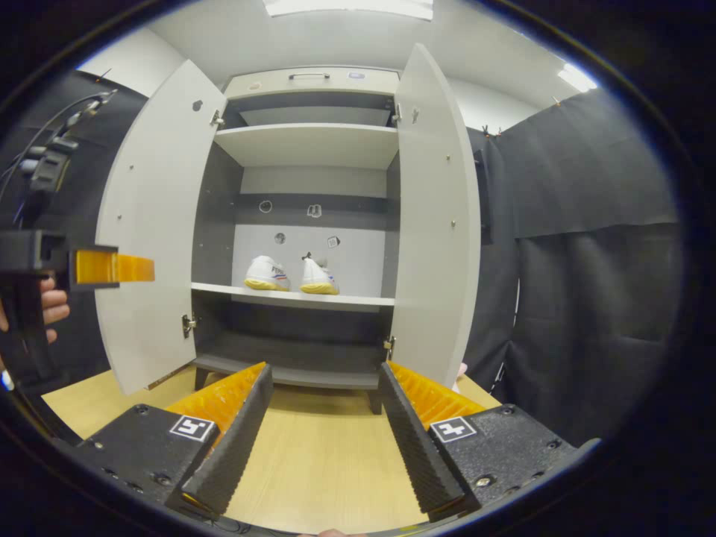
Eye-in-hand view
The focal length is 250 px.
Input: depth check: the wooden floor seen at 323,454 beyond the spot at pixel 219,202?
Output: No
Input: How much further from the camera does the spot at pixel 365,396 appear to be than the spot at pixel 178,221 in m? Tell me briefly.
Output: 0.190 meters.
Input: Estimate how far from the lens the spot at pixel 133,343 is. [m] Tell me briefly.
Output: Estimated at 0.250 meters.
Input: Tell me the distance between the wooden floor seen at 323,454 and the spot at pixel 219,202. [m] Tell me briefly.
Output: 0.754 meters or so.
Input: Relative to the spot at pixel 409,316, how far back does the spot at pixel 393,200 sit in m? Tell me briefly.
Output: by 0.231 meters
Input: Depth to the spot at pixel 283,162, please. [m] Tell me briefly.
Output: Roughly 0.683 meters from the viewpoint.
